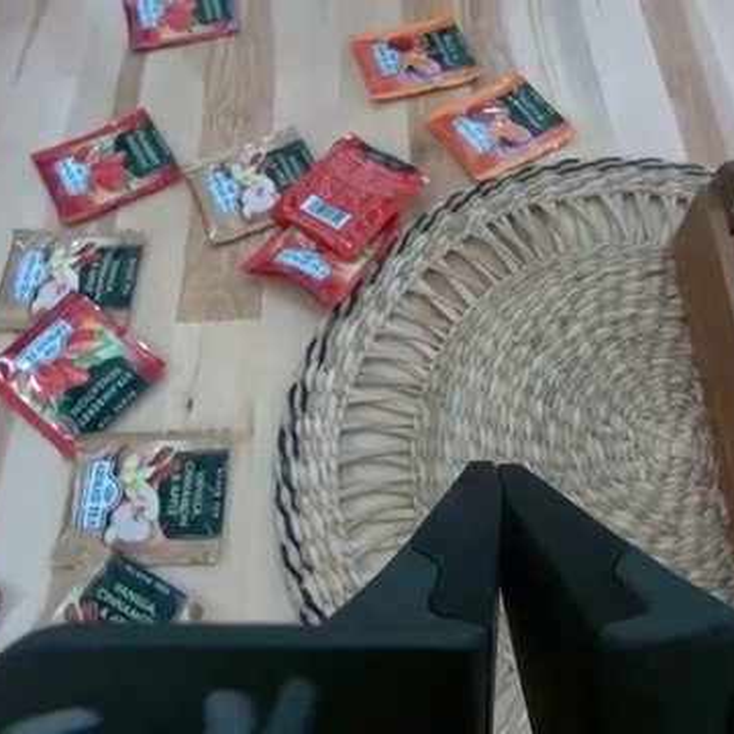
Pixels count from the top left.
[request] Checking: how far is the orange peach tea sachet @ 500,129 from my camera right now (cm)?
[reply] Its depth is about 42.3 cm.
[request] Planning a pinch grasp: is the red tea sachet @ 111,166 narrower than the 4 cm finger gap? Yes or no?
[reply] No.
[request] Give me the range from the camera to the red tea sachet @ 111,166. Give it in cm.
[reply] 40.3 cm or so.
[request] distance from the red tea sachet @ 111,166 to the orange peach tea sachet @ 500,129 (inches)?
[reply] The distance is about 9.6 in.
